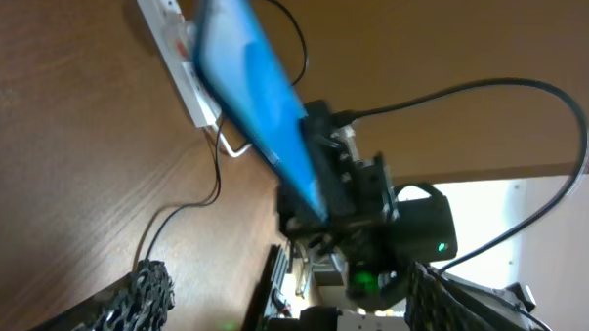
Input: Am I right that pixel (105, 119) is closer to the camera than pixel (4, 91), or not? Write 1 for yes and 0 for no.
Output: 0
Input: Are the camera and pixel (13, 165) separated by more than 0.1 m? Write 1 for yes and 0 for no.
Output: 1
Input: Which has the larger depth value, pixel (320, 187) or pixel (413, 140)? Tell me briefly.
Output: Farther: pixel (413, 140)
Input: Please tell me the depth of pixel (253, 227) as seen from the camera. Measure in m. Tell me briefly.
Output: 0.655 m.
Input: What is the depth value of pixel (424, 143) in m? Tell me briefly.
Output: Roughly 0.864 m from the viewpoint.
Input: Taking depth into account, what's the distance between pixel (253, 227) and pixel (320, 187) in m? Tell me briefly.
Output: Around 0.450 m.
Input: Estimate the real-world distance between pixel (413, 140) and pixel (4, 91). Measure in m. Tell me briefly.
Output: Straight line: 0.828 m.
